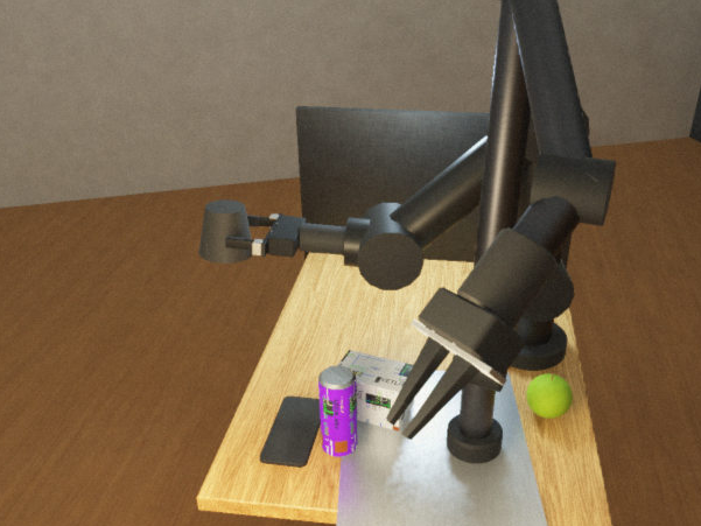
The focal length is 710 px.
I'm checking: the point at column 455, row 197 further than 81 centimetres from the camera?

yes

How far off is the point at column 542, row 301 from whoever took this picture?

around 114.9 centimetres

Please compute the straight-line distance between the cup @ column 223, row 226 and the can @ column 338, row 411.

around 35.3 centimetres

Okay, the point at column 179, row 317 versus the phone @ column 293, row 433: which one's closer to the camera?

the phone @ column 293, row 433

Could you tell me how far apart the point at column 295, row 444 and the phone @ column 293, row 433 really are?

around 2.6 centimetres

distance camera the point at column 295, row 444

around 105.1 centimetres

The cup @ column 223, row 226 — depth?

around 112.8 centimetres

